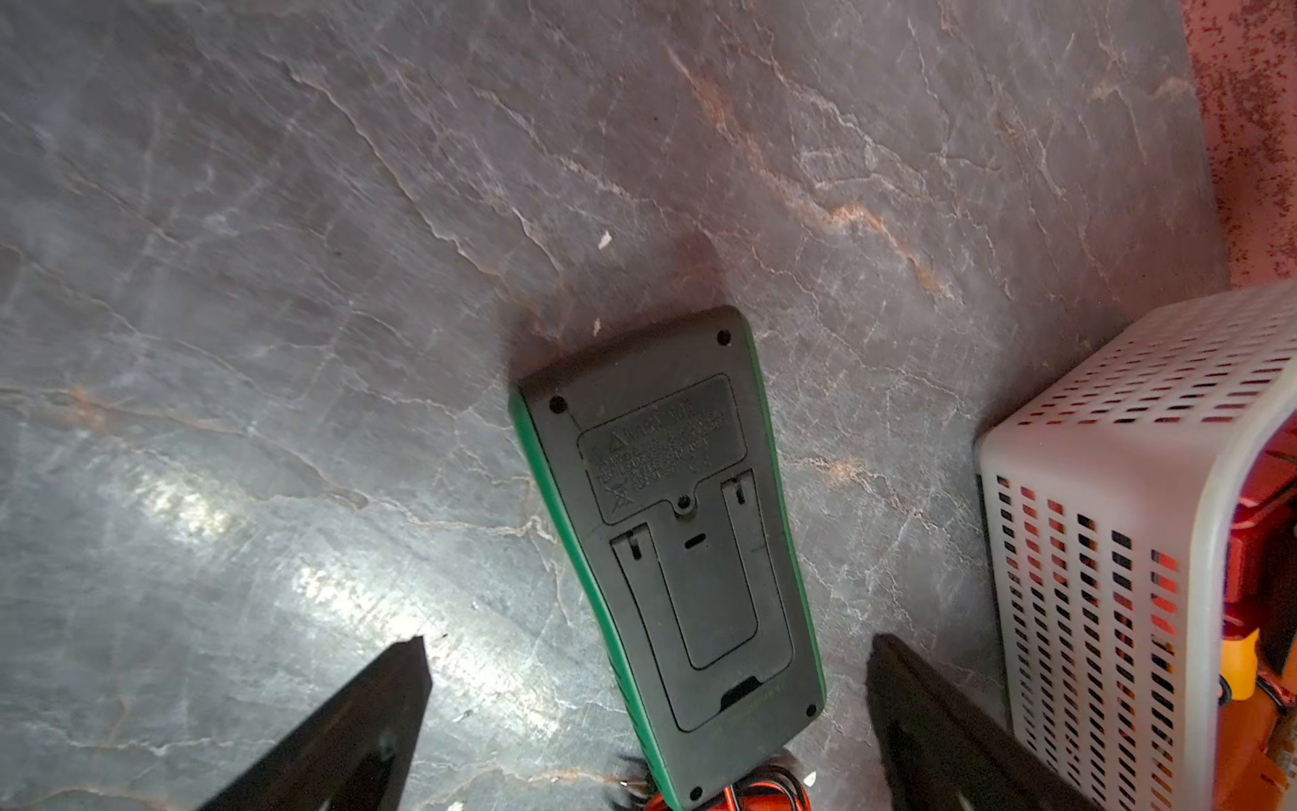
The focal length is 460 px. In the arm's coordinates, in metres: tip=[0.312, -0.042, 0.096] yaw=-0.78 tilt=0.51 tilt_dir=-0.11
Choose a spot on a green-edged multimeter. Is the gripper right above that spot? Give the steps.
Green-edged multimeter: at (672, 534)
Going straight down, the gripper lands at: (575, 543)
Offset right in the picture ≈ 0.034 m
Offset up in the picture ≈ -0.003 m
Picture right, in the arm's axes = (cos(yaw), sin(yaw)) = (cos(-0.78), sin(-0.78)) = (0.711, -0.703)
Picture up, in the arm's axes = (-sin(yaw), cos(yaw)) = (0.703, 0.711)
Move = offset right × picture right + offset up × picture up = 0.034 × (0.711, -0.703) + (-0.003) × (0.703, 0.711) = (0.022, -0.026) m
Goal = tip + move = (0.312, -0.042) + (0.022, -0.026) = (0.334, -0.068) m
Distance to move = √(0.022² + (-0.026)²) = 0.034 m
Lined up (within 0.02 m)? 0.034 ≥ 0.02, so no
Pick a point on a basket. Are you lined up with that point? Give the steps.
Basket: at (1095, 450)
Going straight down, the gripper lands at: (575, 543)
Offset right in the picture ≈ 0.228 m
Offset up in the picture ≈ 0.013 m
Picture right, in the arm's axes = (cos(yaw), sin(yaw)) = (cos(-0.78), sin(-0.78)) = (0.711, -0.703)
Picture up, in the arm's axes = (-sin(yaw), cos(yaw)) = (0.703, 0.711)
Move = offset right × picture right + offset up × picture up = 0.228 × (0.711, -0.703) + 0.013 × (0.703, 0.711) = (0.171, -0.151) m
Goal = tip + move = (0.312, -0.042) + (0.171, -0.151) = (0.483, -0.193) m
Distance to move = √(0.171² + (-0.151)²) = 0.228 m
Lined up (within 0.02 m)? 0.228 ≥ 0.02, so no
